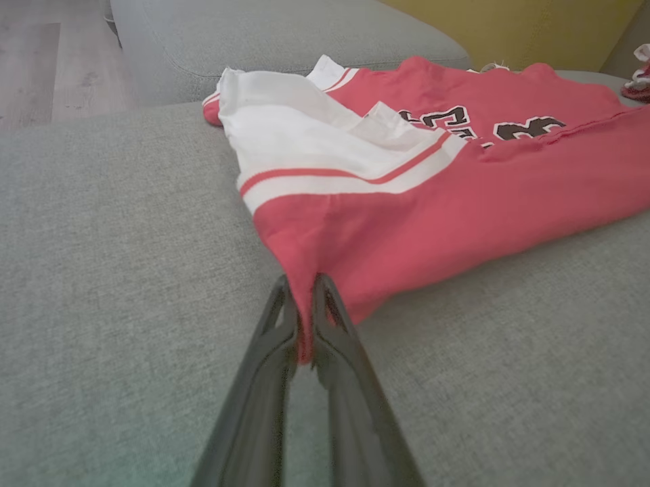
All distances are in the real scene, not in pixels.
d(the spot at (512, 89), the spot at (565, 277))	23.2 cm
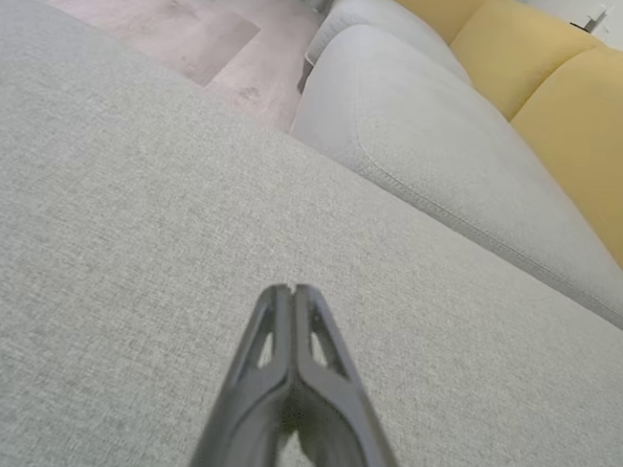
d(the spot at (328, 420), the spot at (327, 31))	180.7 cm
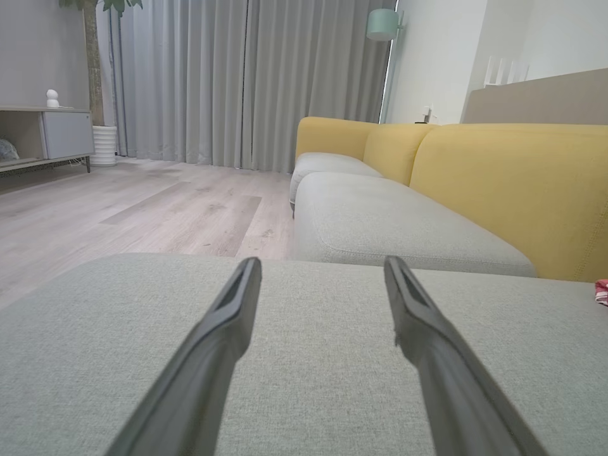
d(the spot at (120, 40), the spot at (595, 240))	419.7 cm
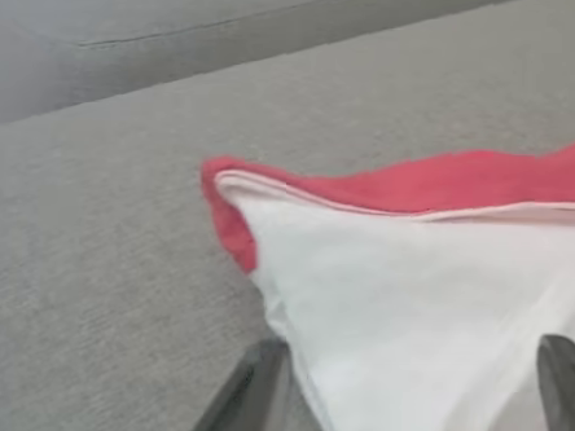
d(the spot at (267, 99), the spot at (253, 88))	1.5 cm
